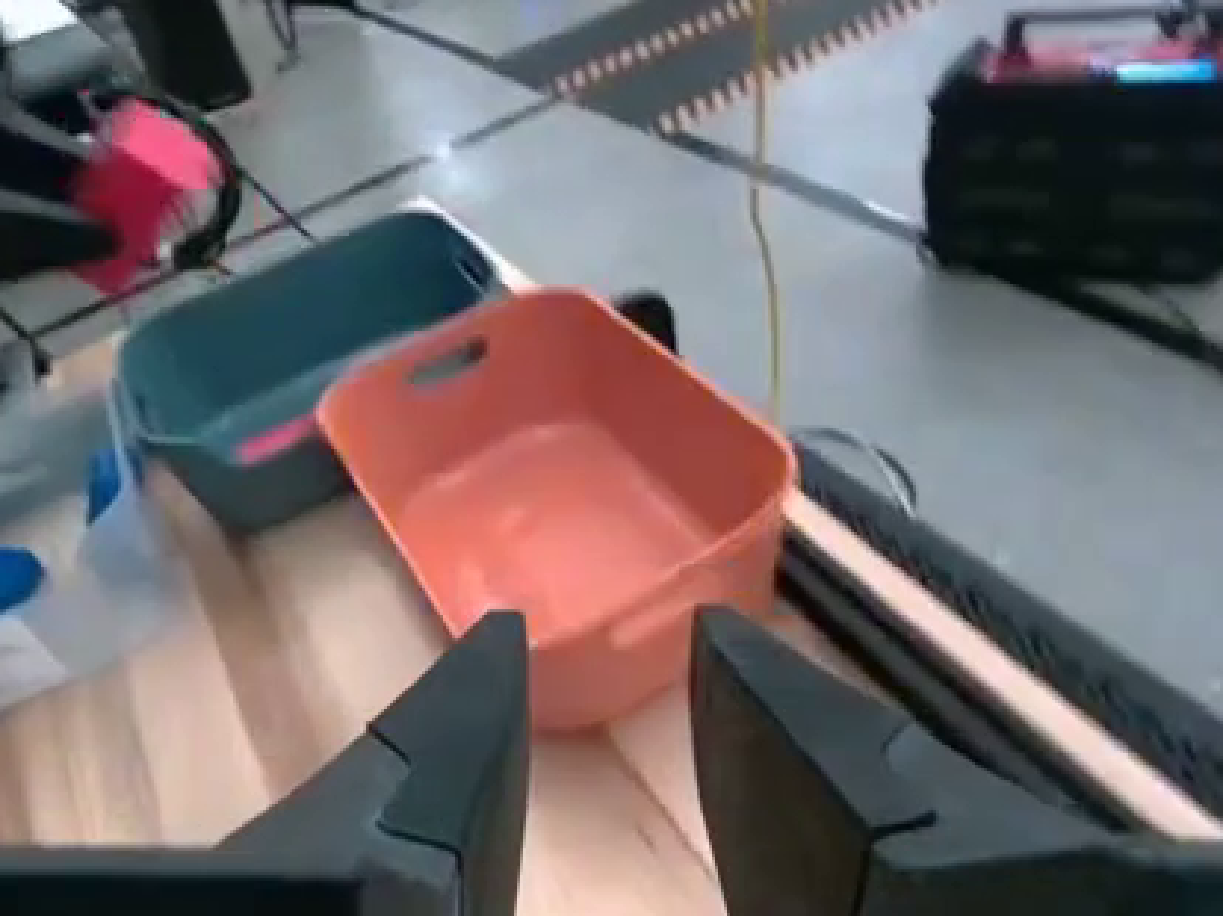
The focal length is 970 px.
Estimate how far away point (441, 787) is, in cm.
6.8
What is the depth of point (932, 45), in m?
2.843
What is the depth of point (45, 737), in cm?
44.6
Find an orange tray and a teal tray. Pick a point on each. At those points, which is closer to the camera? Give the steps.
Orange tray: pixel (562, 500), depth ≈ 48.0 cm
Teal tray: pixel (270, 367), depth ≈ 60.0 cm
Depths: 48.0 < 60.0
Closer: orange tray
